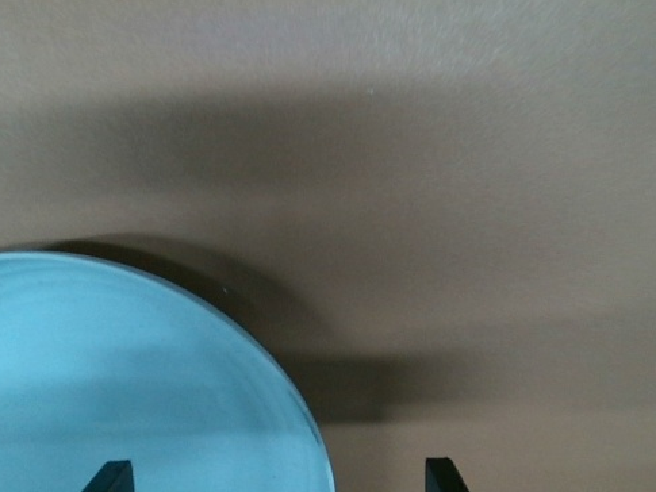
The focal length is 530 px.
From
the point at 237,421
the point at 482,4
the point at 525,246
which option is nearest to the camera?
the point at 482,4

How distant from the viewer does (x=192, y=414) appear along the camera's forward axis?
0.690ft

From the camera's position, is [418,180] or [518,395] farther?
[518,395]

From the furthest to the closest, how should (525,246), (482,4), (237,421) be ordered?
(237,421) > (525,246) > (482,4)

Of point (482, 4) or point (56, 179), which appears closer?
point (482, 4)

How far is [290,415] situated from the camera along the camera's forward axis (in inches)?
8.00

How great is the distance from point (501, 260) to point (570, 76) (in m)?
0.063

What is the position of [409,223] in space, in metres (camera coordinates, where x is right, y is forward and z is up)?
(0.028, 0.186, 0.008)

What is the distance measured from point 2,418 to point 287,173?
16.4cm

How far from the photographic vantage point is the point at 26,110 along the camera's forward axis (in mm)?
181

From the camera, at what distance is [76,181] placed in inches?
7.39

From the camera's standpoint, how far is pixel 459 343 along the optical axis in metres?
0.198

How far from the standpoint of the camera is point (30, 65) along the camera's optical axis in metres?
0.177

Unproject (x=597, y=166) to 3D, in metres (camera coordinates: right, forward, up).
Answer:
(0.090, 0.178, 0.026)

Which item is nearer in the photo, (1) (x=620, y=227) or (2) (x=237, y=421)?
(1) (x=620, y=227)

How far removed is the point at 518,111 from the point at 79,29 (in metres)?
0.146

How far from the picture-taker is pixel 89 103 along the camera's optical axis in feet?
0.589

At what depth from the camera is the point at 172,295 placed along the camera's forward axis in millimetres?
192

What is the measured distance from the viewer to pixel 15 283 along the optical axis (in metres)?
0.196

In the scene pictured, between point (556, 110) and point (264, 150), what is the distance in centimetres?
9.7

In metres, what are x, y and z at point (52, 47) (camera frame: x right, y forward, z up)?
(-0.092, 0.175, 0.066)

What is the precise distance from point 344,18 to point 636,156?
0.106 metres

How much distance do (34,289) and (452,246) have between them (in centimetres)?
15.8
